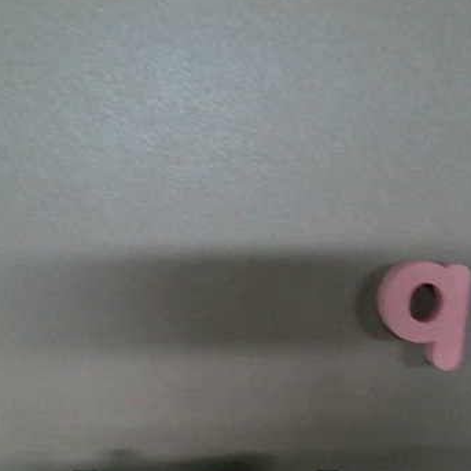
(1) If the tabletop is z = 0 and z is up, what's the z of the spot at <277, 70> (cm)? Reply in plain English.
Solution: The spot at <277, 70> is 0.0 centimeters above the tabletop.
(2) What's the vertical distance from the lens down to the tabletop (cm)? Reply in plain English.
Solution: The lens's height over the tabletop is 16.1 centimeters.
